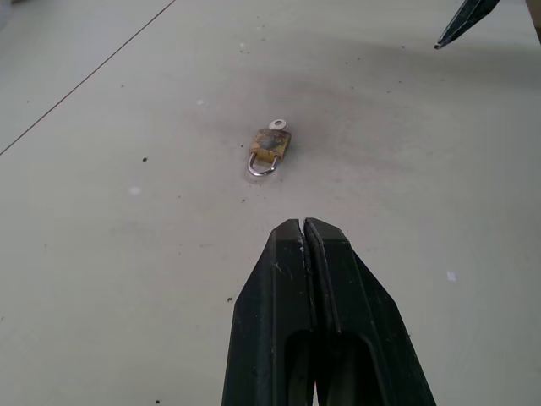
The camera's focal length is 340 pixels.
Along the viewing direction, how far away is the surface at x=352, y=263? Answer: 0.071 meters
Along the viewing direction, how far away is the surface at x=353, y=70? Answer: 0.292 meters
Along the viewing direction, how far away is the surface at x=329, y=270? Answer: 0.069 meters
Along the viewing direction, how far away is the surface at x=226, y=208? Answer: 0.203 meters
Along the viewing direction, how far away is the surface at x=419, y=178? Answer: 0.223 meters
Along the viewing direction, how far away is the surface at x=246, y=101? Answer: 0.261 meters
